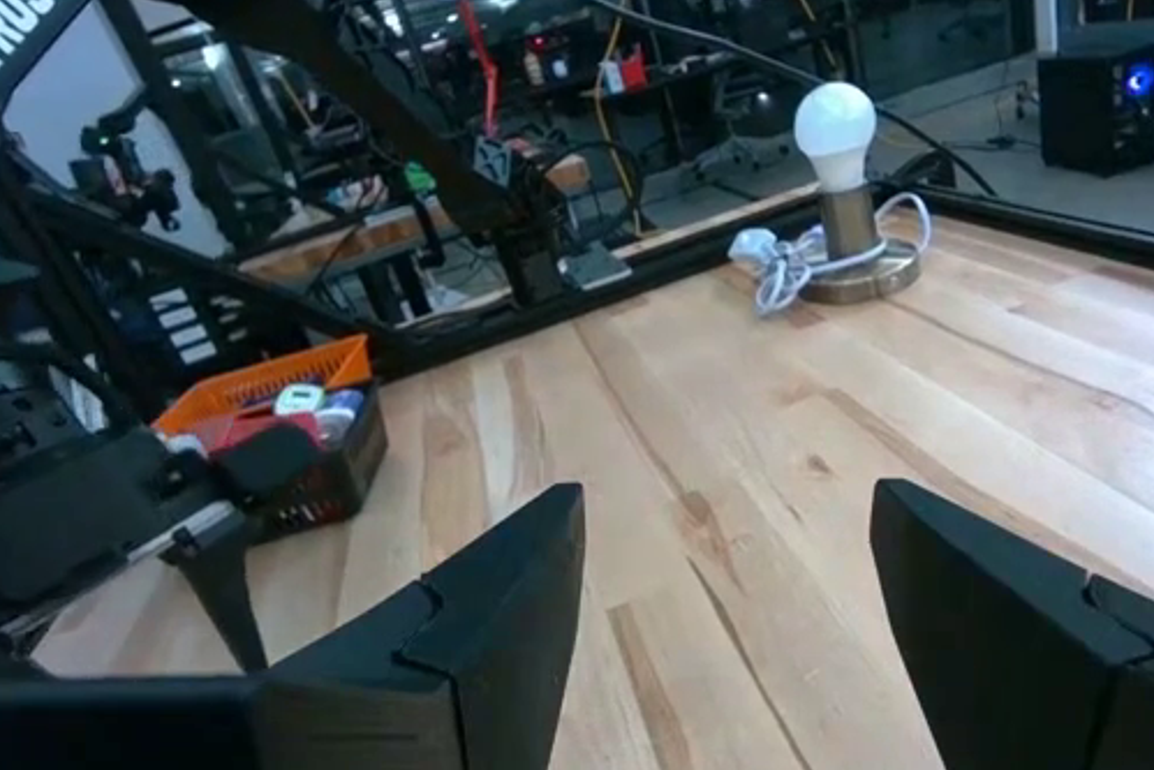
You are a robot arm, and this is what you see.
Compared with 3 centimetres, is the white bulb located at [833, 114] wider?
Yes.

Toward the orange tray located at [345, 373] in the image: is the white bulb moved up or down?
down

From the camera's view, compared with the orange tray located at [345, 373], is the white bulb right or left?
right

